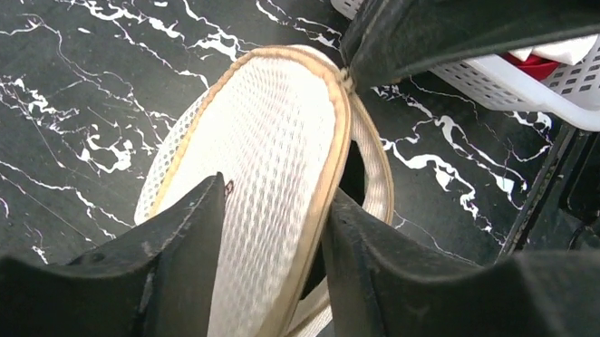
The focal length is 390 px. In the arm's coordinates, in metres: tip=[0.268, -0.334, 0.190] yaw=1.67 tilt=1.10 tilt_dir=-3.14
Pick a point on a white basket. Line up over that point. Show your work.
White basket: at (590, 92)
Where the gripper would land: (269, 188)
Error right in the image ≈ 0.260 m
Error up in the image ≈ 0.084 m
Image right, in the arm's axes = (cos(yaw), sin(yaw)) = (cos(1.67), sin(1.67)) = (-0.099, 0.995)
Image up, in the arm's axes = (-sin(yaw), cos(yaw)) = (-0.995, -0.099)
Move = error right × image right + error up × image up = 0.260 × (-0.099, 0.995) + 0.084 × (-0.995, -0.099) = (-0.109, 0.250) m
Target = tip + move = (0.268, -0.334) + (-0.109, 0.250) = (0.159, -0.084) m
Length of the move = √((-0.109)² + 0.250²) = 0.273 m
Lined up before moving (within 0.02 m)? 0.273 ≥ 0.02, so no
